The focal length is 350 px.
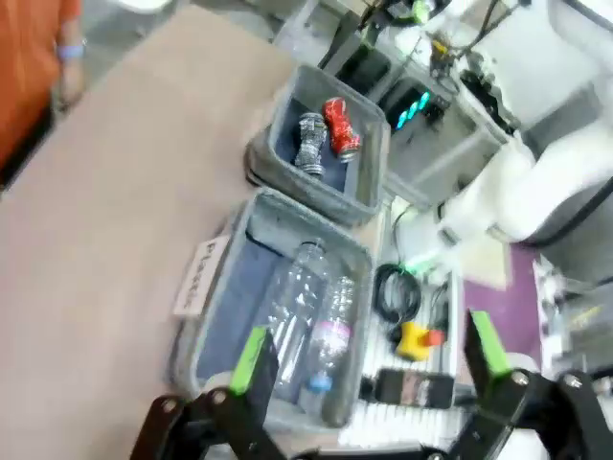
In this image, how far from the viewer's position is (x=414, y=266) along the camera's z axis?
0.877 m

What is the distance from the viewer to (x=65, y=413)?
0.297m

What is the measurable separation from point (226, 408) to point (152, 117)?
537 mm

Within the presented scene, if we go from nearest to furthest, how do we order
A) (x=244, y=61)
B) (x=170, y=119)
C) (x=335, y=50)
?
(x=170, y=119) < (x=244, y=61) < (x=335, y=50)

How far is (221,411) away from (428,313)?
853 mm

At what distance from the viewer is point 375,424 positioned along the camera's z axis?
2.171 feet

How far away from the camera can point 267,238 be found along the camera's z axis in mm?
526

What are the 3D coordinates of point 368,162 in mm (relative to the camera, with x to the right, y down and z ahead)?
(126, -147, 687)

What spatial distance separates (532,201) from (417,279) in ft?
1.195

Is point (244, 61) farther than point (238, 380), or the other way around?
point (244, 61)

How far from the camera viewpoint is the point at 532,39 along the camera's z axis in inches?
86.08

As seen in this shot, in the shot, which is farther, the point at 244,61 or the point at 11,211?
the point at 244,61

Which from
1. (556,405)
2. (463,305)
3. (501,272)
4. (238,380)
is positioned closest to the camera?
(556,405)

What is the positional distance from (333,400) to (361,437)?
290 mm

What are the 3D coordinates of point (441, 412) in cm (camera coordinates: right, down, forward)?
(33.9, 44.7, 75.2)

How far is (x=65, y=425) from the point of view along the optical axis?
290 millimetres

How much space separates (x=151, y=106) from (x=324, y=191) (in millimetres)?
324

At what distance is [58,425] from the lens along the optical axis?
28.6 centimetres

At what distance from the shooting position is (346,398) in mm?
425

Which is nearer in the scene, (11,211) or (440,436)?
(11,211)

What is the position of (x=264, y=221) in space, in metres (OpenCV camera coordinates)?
(-0.062, -0.020, 0.518)

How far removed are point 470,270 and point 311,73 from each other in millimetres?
660

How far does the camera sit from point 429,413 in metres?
0.733
